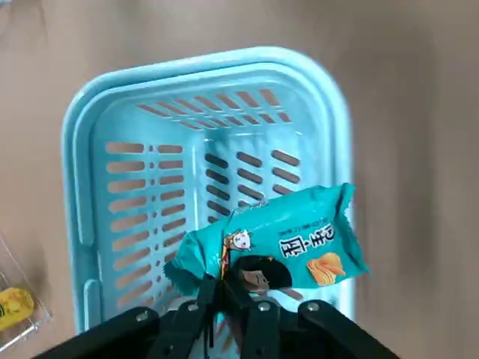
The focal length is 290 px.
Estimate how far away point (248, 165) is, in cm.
38.2
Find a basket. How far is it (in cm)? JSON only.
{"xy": [174, 143], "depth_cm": 36.4}
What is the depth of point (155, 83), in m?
0.219
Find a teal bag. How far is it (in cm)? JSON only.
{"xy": [293, 241], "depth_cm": 13.4}
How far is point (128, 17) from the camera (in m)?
0.428
